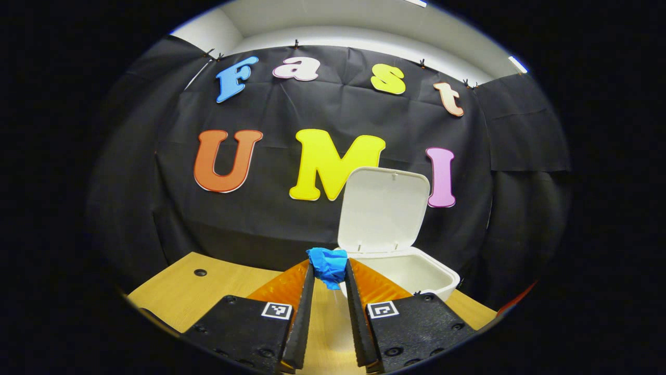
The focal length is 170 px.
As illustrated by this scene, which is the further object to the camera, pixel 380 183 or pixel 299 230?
pixel 299 230

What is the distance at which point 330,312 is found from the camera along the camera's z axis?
0.346 m

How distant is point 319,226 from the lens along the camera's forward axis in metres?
0.547

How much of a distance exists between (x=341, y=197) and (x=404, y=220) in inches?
11.10

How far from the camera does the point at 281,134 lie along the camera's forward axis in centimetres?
54.5

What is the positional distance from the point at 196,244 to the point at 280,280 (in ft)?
2.155

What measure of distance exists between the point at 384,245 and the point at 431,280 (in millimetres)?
132

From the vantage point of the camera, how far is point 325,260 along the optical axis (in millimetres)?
134

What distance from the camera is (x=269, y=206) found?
0.526 meters

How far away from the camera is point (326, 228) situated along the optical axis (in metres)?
0.549

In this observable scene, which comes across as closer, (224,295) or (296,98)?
(224,295)

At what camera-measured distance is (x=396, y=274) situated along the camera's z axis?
0.320 meters

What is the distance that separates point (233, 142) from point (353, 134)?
0.448 m

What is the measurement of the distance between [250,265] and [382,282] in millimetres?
595

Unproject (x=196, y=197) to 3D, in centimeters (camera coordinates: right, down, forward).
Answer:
(-50.5, 2.7, 46.9)

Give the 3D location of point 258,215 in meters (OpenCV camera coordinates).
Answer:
(-0.249, 0.096, 0.516)

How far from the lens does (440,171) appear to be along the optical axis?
1.984 ft

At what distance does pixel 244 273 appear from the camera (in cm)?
47.4

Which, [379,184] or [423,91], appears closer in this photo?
[379,184]

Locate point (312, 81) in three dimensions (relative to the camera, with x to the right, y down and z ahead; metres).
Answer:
(-0.083, -0.533, 0.567)

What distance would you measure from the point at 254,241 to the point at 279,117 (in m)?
0.517
